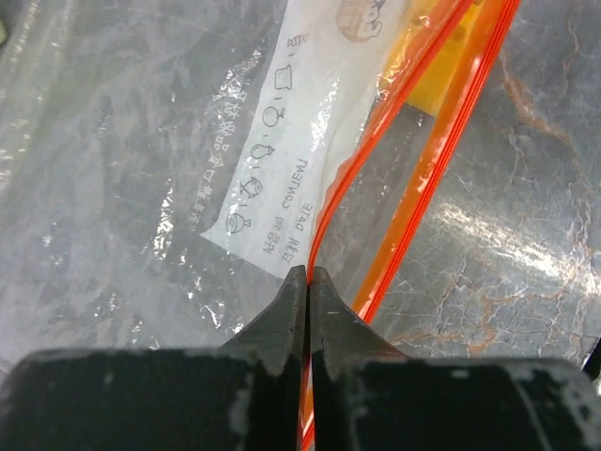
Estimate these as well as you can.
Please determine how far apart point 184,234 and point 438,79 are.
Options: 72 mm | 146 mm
146 mm
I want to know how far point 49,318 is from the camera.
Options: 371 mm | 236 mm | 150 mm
236 mm
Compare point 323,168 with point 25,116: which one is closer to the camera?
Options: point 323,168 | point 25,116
point 323,168
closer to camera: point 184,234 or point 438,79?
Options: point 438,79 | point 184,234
point 438,79
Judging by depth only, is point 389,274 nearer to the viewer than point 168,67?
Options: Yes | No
Yes
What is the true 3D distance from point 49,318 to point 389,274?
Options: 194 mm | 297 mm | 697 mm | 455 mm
194 mm
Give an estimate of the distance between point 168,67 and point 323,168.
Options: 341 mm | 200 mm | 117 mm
117 mm
